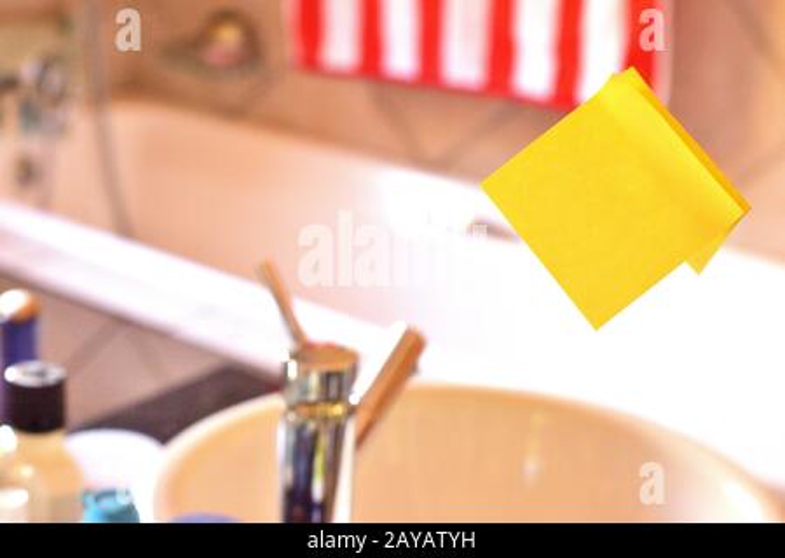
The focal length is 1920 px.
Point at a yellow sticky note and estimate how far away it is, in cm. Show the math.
Position in the image: (616, 199)
Endpoints: (494, 199), (738, 196)
Size in pixels = √((738 - 494)² + (199 - 196)²) = 244 px
Physical size ≈ 9.9 cm
Distance = focal length · physical size / size in pixels = 1920 · 9.9 / 244 = 77.9 cm
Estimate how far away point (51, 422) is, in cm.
100.5
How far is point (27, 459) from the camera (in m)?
1.019
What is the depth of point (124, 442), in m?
1.154
